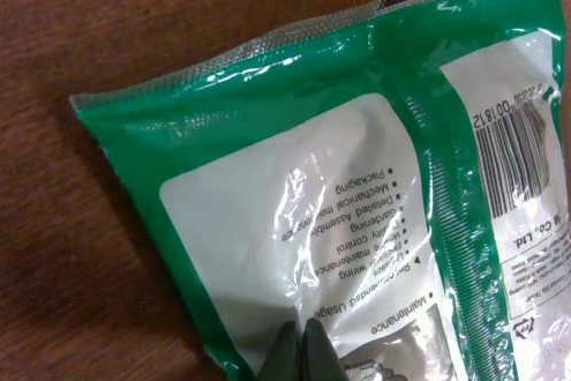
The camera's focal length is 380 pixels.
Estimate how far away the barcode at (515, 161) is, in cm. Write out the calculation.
True span: about 2.7 cm
Endpoints: (508, 112), (521, 203)
Apparent span = sqrt((521 - 508)^2 + (203 - 112)^2) = 92 px
Distance from the camera = focal length * true span / apparent span = 380 * 2.7 / 92 = 11.2 cm
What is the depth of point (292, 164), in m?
0.088
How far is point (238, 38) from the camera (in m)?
0.088
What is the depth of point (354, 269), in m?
0.095
